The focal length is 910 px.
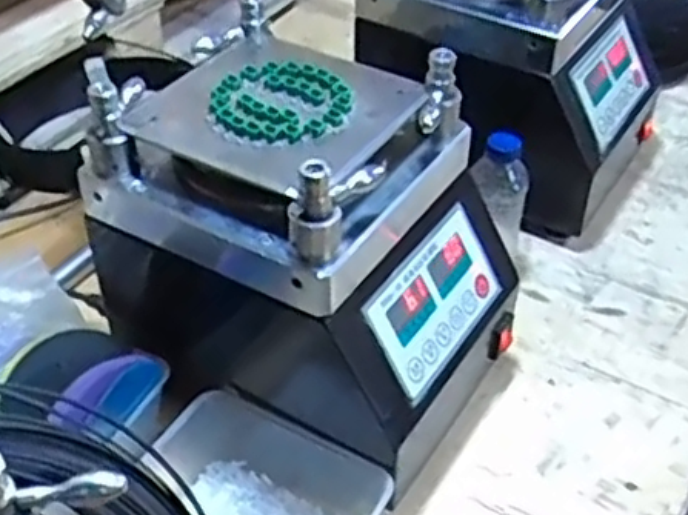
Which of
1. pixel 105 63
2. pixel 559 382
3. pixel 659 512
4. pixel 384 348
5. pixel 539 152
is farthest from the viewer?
pixel 105 63

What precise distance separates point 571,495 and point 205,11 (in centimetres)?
103.0

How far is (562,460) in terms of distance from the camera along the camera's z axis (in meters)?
0.77

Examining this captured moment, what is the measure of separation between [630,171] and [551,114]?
0.22m

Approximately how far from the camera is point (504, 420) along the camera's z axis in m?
0.79

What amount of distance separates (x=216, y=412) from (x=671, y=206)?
0.63 m

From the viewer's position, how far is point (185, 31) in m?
1.46

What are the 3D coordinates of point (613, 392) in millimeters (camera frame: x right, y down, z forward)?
(248, 125, 831)

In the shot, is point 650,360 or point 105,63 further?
point 105,63

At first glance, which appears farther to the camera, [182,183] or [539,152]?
[539,152]

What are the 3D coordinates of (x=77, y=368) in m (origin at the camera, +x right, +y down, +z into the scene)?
(-0.208, 0.087, 0.713)

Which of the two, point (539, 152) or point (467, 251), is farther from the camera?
point (539, 152)

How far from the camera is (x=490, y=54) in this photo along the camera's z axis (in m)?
0.92

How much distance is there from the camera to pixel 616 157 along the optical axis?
1.07 m

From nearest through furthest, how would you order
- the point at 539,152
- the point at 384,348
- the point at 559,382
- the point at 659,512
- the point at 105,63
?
the point at 384,348 < the point at 659,512 < the point at 559,382 < the point at 539,152 < the point at 105,63

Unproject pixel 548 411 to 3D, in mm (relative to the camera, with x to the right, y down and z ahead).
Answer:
(183, 138, 810)

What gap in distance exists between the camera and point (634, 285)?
0.94 meters

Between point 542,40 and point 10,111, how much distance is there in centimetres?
73.4

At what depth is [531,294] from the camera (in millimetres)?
938

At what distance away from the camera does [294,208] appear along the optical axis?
0.58 meters

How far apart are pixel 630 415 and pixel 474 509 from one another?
0.588 feet

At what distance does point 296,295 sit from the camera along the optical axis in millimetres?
612

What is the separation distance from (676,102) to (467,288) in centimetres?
66.0
